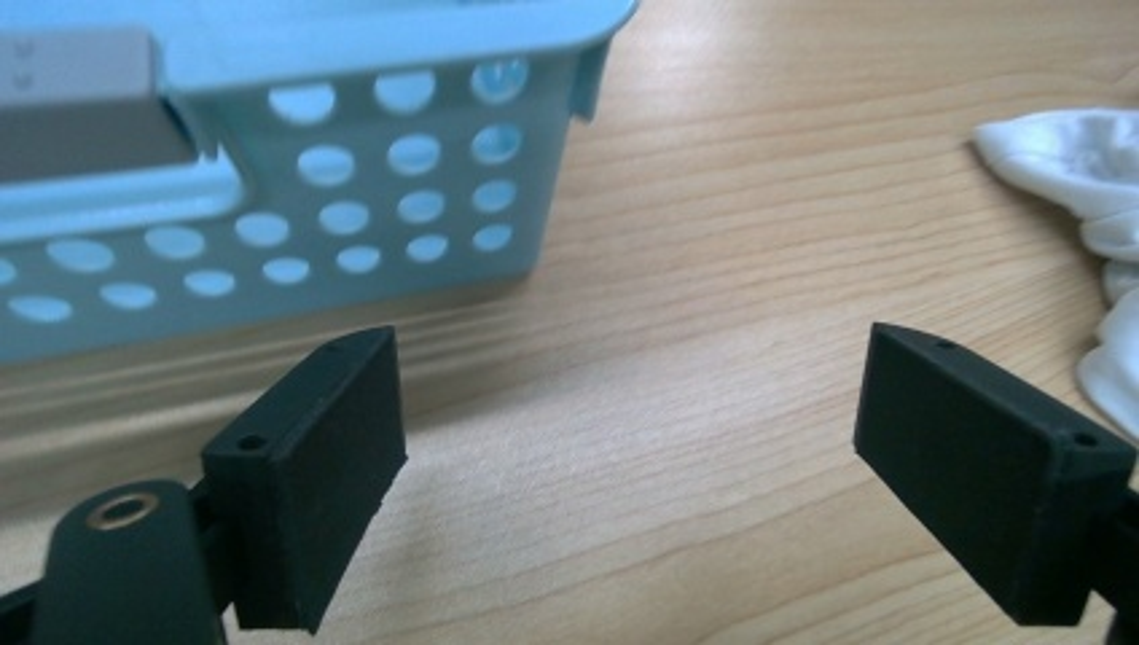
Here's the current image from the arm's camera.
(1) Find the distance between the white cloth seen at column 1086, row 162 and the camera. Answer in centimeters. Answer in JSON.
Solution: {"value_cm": 18.4}
